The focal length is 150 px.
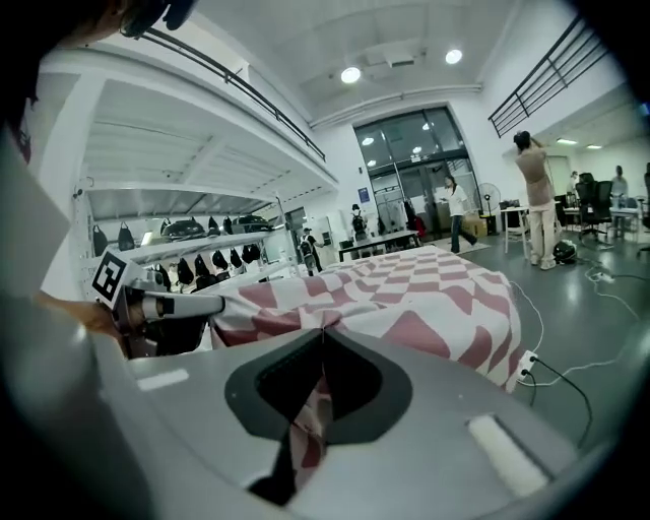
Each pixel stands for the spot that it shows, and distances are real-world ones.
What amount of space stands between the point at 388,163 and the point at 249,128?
4.564 metres

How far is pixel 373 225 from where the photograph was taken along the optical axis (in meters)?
4.731

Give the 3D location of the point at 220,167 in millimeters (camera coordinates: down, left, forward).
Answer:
(-1546, 1872, 2235)

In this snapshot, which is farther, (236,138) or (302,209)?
(302,209)

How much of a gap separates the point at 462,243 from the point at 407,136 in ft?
12.735

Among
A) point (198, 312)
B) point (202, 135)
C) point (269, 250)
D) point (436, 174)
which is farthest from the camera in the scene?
point (269, 250)

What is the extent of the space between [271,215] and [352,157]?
3.816 meters

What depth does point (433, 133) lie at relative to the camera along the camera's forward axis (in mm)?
3738

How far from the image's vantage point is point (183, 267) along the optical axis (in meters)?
1.192

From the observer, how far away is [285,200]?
215.75 inches

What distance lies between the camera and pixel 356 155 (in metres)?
4.532

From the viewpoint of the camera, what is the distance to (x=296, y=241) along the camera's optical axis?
5.945m

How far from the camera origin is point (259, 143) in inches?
67.66

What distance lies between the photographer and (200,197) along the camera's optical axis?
3.622 ft

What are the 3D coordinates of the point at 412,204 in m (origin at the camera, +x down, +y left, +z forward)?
(-1.560, -2.855, 4.446)

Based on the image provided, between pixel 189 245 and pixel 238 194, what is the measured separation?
741 millimetres

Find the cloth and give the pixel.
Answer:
(428, 296)

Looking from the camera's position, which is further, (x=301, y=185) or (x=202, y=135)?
(x=301, y=185)
